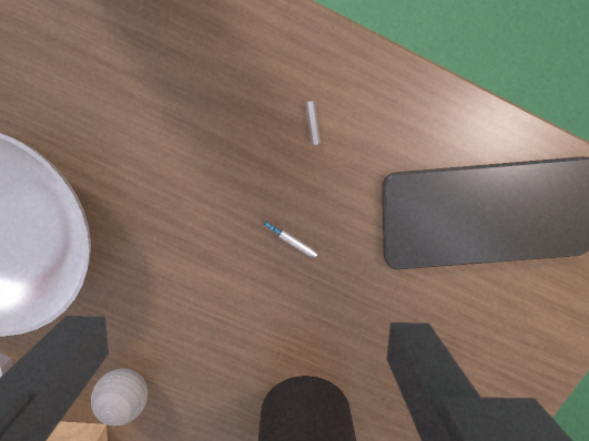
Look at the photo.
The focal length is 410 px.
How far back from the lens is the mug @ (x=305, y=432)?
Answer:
approximately 11.3 inches
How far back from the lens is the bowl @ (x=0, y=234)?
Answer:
approximately 12.1 inches
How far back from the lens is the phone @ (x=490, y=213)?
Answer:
approximately 11.9 inches
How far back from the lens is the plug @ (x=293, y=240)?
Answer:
approximately 12.1 inches
